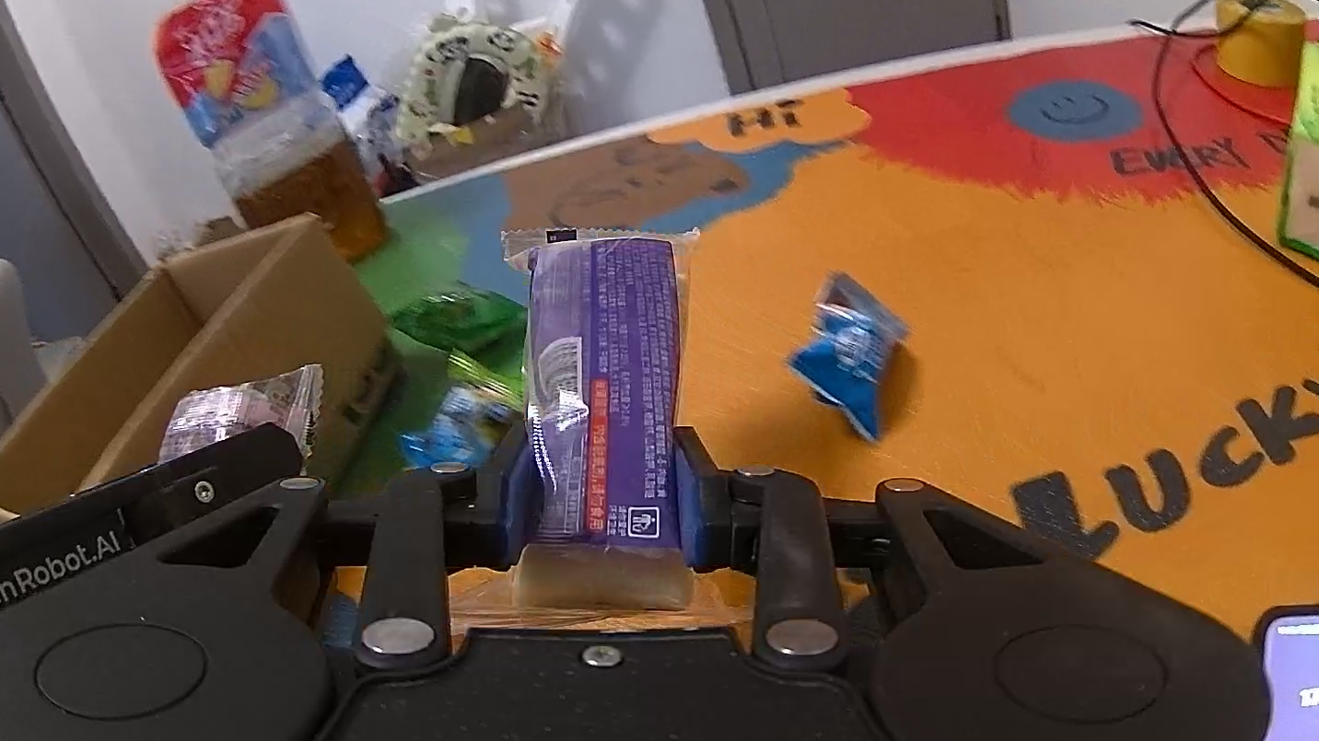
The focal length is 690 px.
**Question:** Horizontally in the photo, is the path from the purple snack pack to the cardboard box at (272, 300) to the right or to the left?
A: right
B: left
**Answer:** B

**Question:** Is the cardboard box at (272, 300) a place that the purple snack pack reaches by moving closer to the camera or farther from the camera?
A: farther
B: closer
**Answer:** A

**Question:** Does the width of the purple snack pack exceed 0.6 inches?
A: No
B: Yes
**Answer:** B

